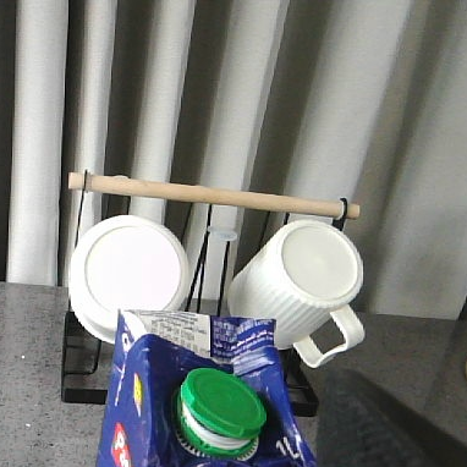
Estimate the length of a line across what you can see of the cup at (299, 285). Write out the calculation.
True size: about 10.0 cm
Edges: (261, 250), (360, 341)
Size in pixels = sqrt((360 - 261)^2 + (341 - 250)^2) = 134 px
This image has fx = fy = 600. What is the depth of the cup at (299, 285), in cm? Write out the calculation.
Depth = focal length * true size / size in pixels = 600 * 10.0 / 134 = 44.8 cm
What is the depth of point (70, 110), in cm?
62.3
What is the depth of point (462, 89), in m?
0.643
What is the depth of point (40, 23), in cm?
57.0
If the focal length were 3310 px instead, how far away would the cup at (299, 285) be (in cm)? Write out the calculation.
Depth = focal length * true size / size in pixels = 3310 * 10.0 / 134 = 247.0 cm
